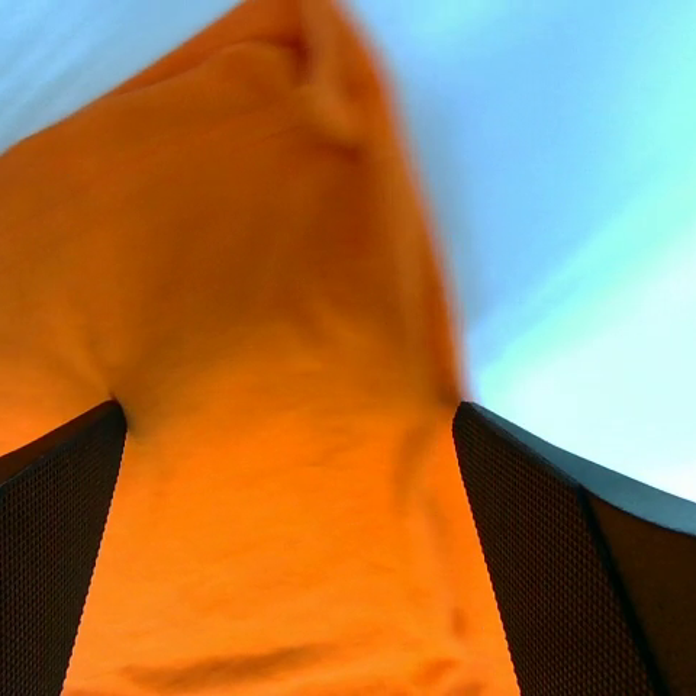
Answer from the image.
gripper has to go right for the orange t-shirt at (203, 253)?
=> no
How far must the jaws travel forward to reach the level of the orange t-shirt?
=> 2 centimeters
